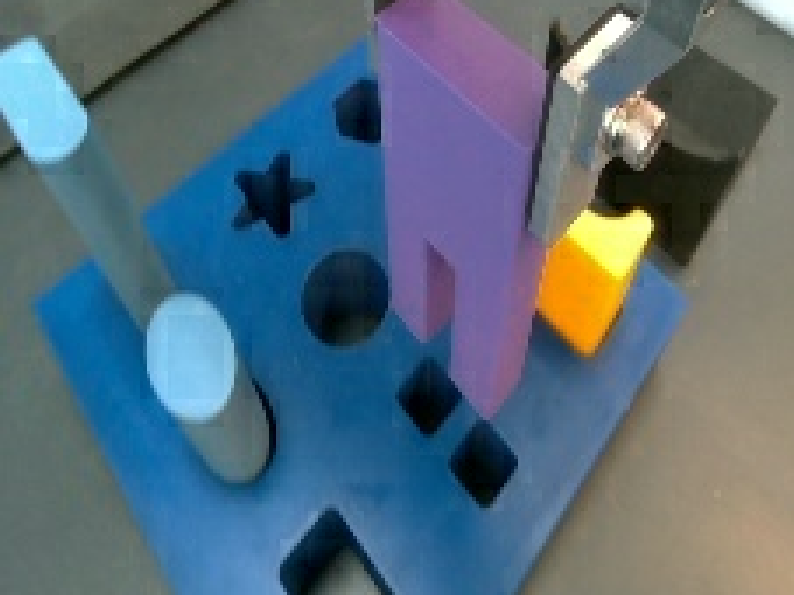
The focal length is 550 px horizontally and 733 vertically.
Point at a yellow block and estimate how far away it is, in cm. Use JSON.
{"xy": [589, 274], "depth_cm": 22.6}
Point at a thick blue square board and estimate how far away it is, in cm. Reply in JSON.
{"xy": [452, 565], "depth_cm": 21.3}
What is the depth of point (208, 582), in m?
0.209
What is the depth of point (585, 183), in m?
0.134
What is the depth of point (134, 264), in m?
0.213
